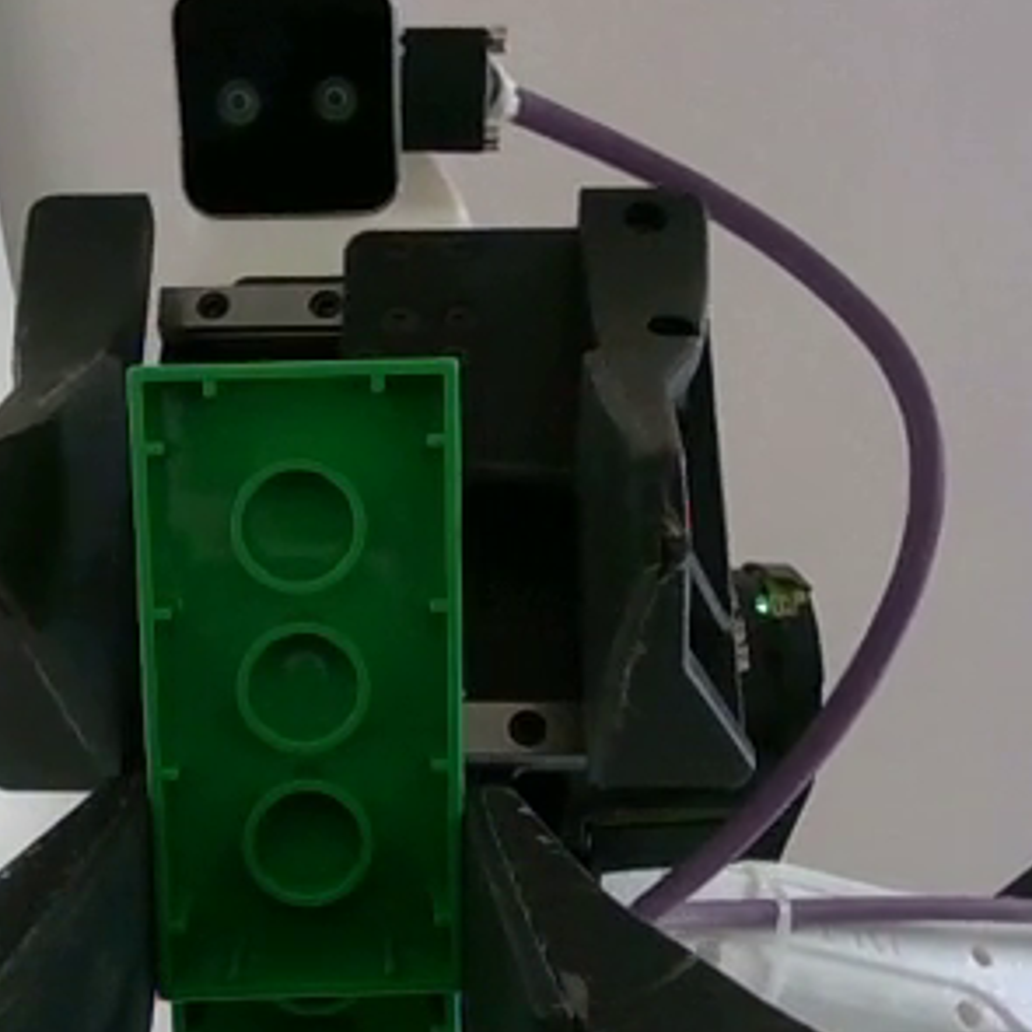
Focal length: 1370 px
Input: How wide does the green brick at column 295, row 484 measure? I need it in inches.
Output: 1.3 in
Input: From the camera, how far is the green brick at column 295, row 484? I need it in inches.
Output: 5.5 in
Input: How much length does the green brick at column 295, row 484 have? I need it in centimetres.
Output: 6.4 cm
